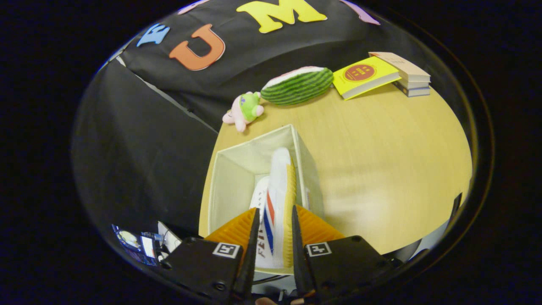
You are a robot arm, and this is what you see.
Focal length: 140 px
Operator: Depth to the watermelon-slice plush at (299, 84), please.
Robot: 41.4 centimeters
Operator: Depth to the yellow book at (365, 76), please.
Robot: 32.4 centimeters
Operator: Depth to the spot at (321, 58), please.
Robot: 47.8 centimeters
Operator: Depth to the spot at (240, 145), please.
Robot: 28.7 centimeters
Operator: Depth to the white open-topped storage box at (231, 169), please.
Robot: 34.9 centimeters
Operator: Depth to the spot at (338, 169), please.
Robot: 32.5 centimeters
